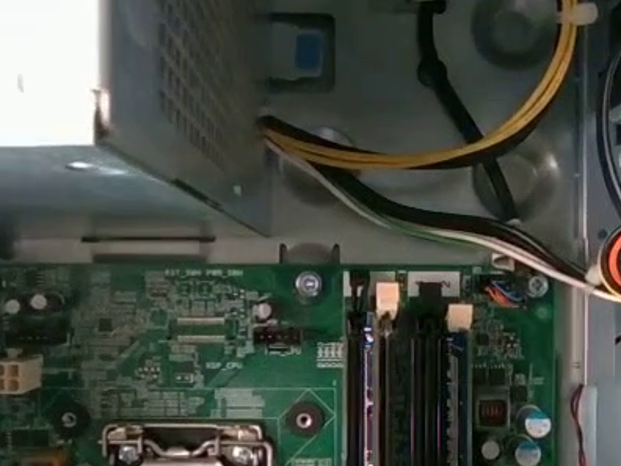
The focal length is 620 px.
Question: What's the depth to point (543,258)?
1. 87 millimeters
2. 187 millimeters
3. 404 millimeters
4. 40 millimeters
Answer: 2

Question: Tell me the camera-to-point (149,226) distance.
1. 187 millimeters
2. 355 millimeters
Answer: 1

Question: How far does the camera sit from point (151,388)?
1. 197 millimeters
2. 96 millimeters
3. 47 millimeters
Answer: 1

